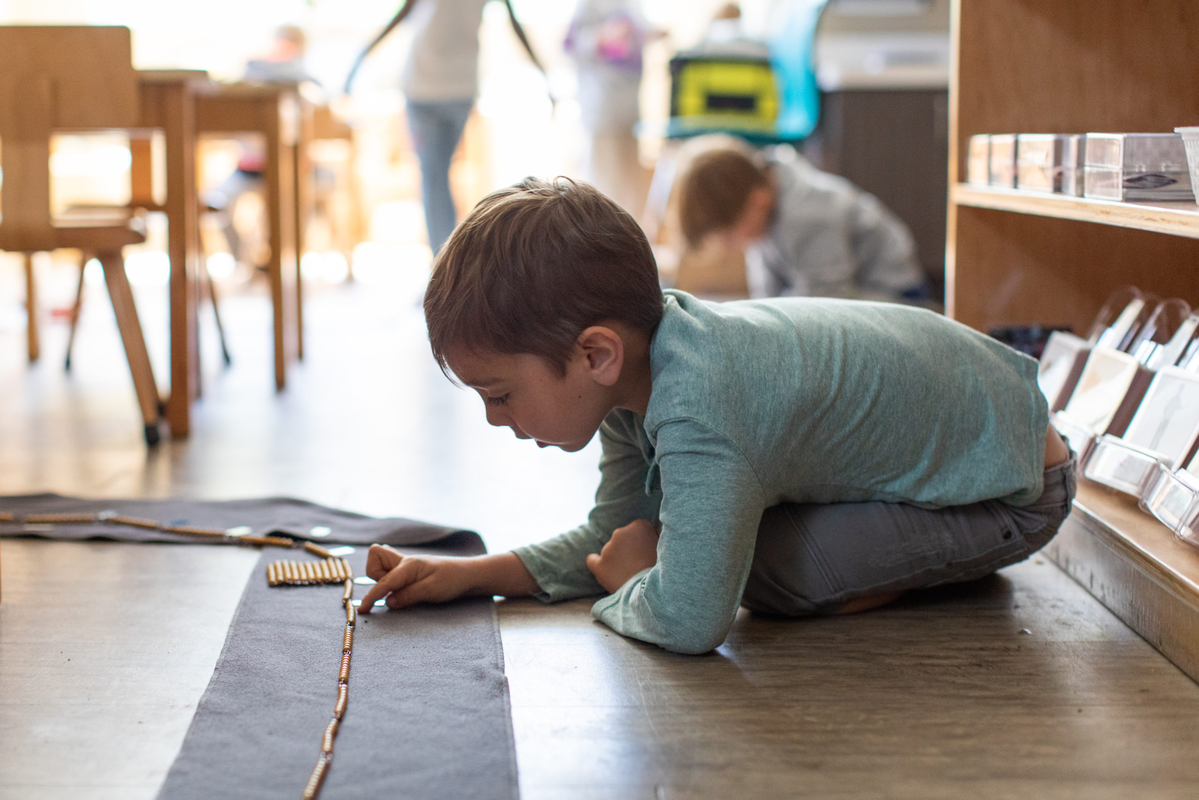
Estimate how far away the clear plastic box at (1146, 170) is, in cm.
129.8
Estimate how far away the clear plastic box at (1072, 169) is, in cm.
145.2
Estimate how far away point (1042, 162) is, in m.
1.56
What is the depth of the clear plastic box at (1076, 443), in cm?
152.9
